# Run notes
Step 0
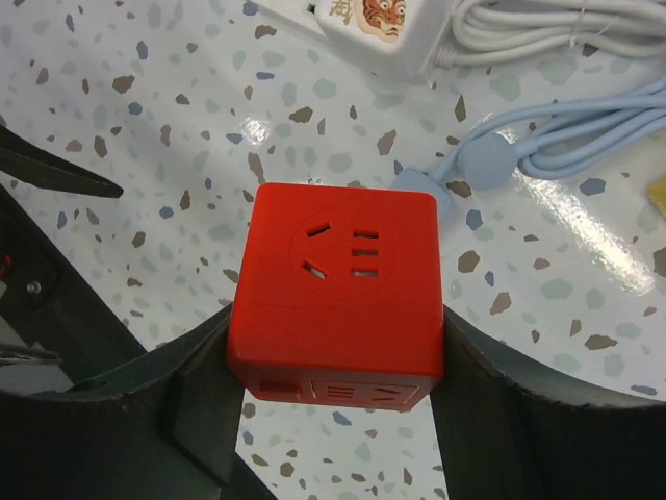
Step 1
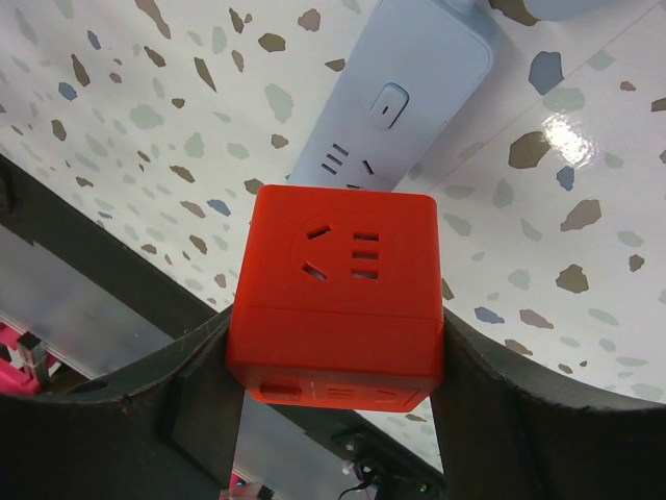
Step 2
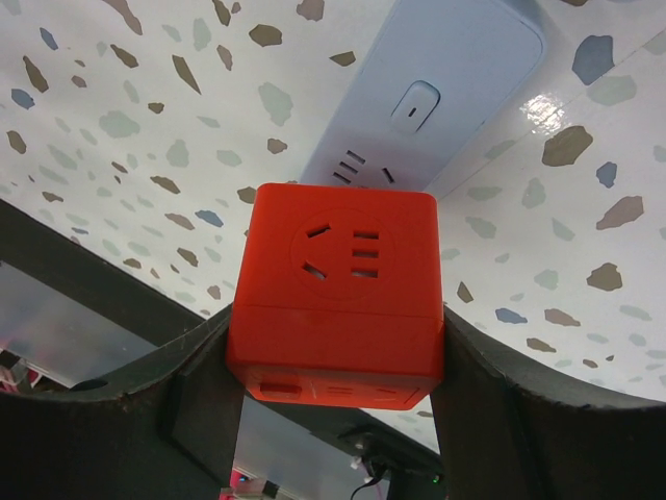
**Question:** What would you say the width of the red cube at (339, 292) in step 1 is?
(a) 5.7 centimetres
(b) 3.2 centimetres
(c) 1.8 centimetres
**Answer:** a

